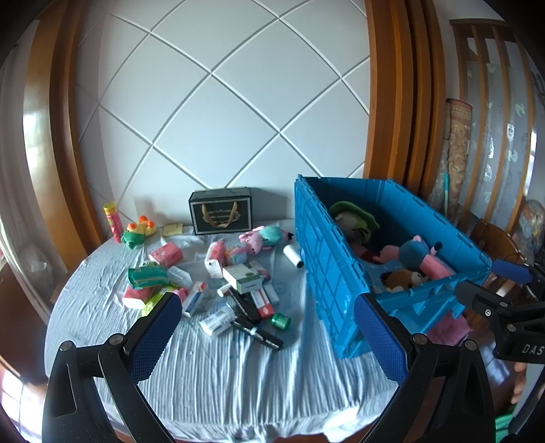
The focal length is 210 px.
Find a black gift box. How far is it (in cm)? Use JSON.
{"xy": [221, 211], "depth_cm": 87.9}
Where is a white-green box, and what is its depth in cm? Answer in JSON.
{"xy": [244, 278], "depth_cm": 61.8}
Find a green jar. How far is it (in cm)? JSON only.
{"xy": [280, 320], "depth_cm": 51.8}
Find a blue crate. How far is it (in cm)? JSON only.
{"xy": [323, 269], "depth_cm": 42.4}
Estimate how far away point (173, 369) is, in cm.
40.5
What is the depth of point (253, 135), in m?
0.854
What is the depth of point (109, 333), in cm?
45.7
